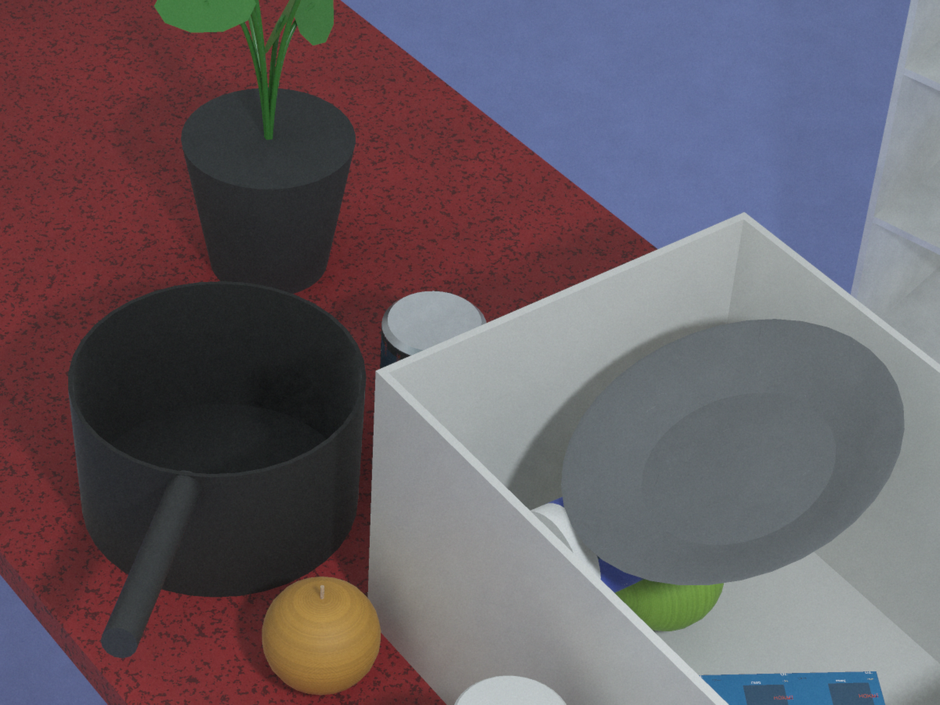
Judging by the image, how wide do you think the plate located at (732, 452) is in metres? 0.21 m.
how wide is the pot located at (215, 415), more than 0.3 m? No.
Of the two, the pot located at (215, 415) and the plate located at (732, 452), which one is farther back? The pot.
